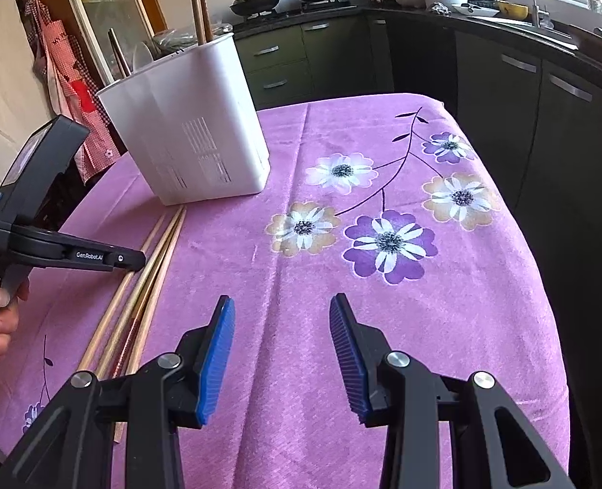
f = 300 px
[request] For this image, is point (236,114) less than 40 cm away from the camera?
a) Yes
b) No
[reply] a
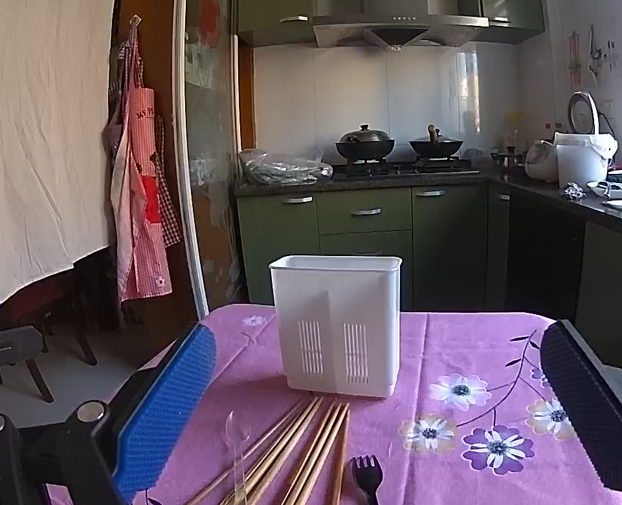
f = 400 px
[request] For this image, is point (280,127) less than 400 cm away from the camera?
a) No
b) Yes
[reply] b
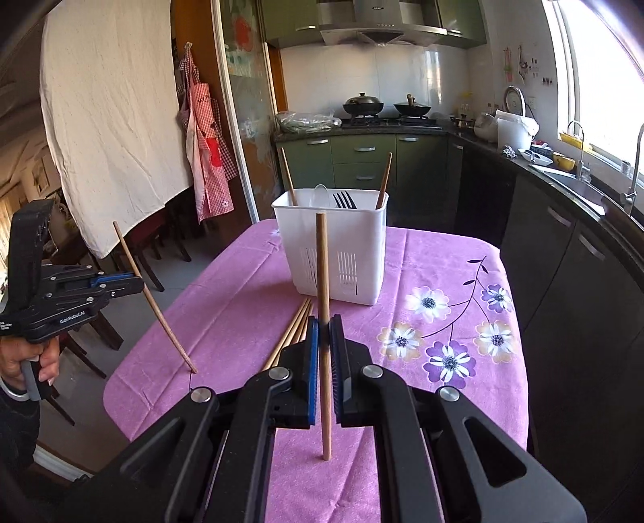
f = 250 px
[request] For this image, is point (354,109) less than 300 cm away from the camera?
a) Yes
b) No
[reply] a
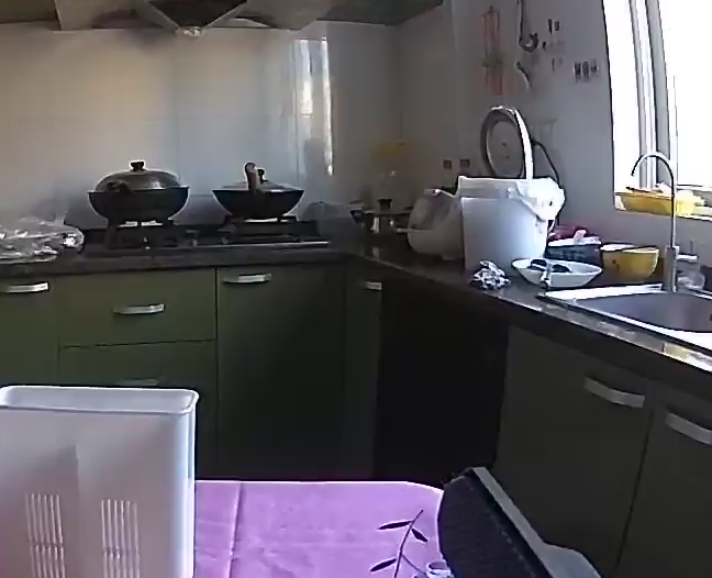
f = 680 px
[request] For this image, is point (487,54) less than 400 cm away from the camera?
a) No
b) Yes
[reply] b
